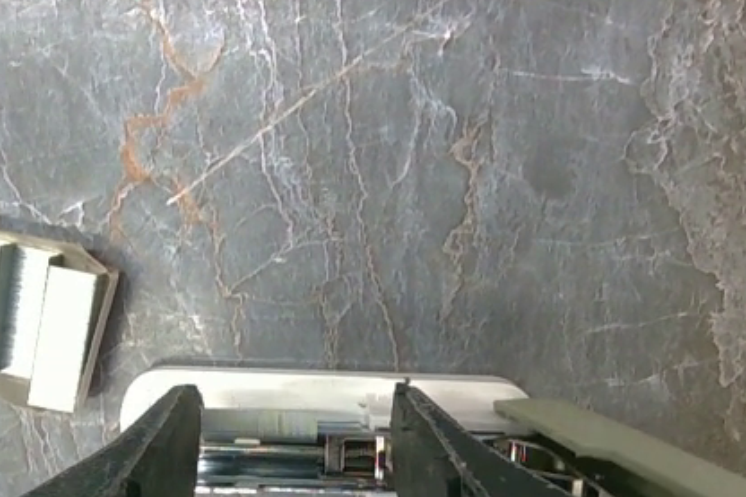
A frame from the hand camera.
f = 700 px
the box near (2, 313) horizontal offset from tool tip:
Left by 8 centimetres.
end effector advance needed to reach the box near (2, 313):
4 centimetres.
